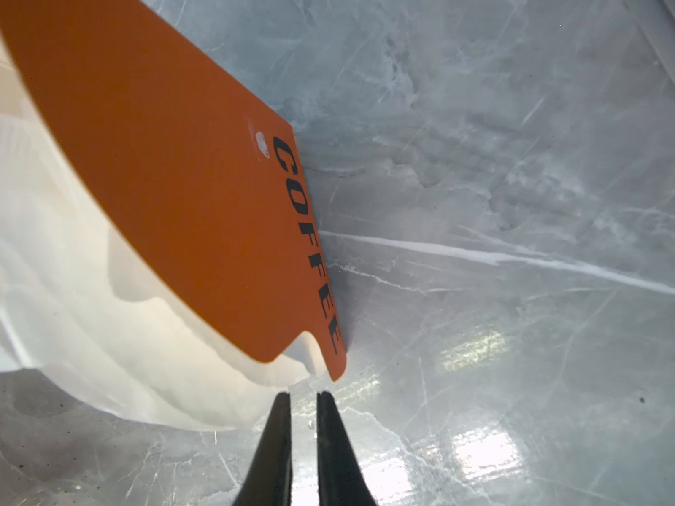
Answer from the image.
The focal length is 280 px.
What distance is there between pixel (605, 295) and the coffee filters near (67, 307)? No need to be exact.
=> Looks like 8 inches.
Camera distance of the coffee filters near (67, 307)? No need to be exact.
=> 2 inches.
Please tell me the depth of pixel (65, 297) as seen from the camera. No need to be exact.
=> 2 inches, roughly.
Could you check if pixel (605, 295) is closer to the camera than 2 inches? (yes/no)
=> no
